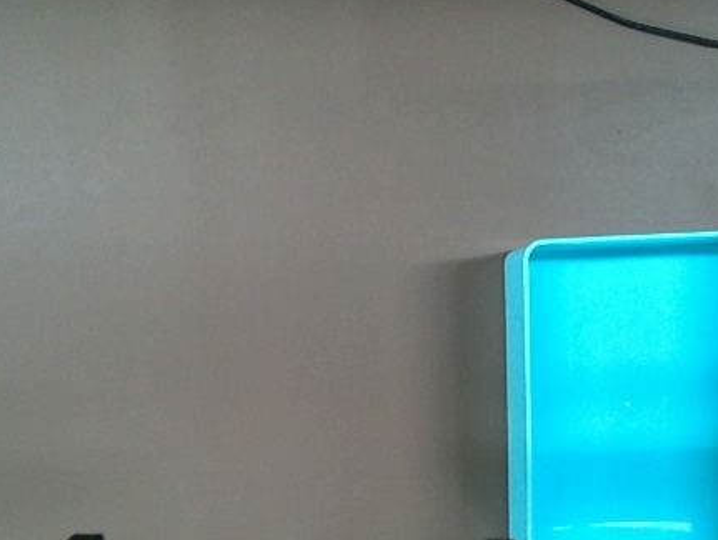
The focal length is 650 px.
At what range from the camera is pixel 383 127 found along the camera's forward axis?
588 millimetres

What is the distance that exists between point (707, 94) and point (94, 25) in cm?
55.0

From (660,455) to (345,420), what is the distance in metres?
0.302

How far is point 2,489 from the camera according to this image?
595mm

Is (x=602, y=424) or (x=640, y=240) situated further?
(x=602, y=424)

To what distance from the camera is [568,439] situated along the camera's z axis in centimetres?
60.4

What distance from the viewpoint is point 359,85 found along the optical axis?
58.6 centimetres

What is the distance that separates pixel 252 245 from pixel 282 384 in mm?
131

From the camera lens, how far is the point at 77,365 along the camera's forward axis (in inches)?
23.29

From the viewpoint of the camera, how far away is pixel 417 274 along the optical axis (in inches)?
23.41

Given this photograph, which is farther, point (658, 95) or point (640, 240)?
point (658, 95)

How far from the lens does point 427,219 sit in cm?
59.3

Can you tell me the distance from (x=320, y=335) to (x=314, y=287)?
45 mm

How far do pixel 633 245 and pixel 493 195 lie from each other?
0.134m

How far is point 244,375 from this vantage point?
0.595 meters

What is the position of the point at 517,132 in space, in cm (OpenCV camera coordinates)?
(14.2, -12.2, 59.1)

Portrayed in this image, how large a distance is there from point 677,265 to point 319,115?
1.162 ft

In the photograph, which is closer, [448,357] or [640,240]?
[640,240]

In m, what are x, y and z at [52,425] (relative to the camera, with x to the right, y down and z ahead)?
(-0.291, 0.148, 0.593)

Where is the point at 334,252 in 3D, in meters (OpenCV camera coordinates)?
(-0.023, -0.015, 0.592)

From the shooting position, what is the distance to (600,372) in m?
0.601
